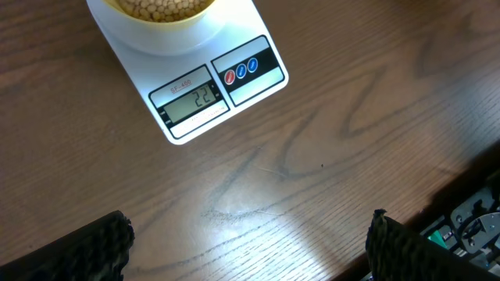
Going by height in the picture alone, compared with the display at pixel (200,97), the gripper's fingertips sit lower.
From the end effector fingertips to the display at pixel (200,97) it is 199 millimetres.
